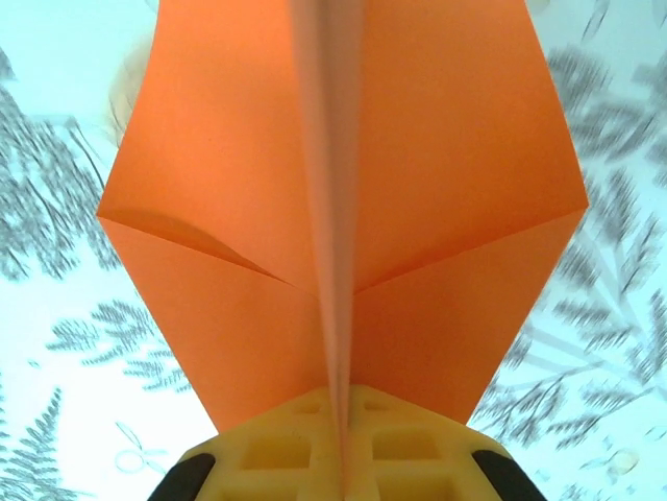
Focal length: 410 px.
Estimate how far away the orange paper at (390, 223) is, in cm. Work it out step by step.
Physical size ≈ 9.9 cm
Edges: (102, 223), (576, 223)
Size in pixels = 576 - 102 = 474 px
Distance = focal length × physical size / size in pixels = 410 × 9.9 / 474 = 8.6 cm
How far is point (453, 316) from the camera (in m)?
0.081
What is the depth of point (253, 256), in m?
0.081
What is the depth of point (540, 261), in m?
0.086
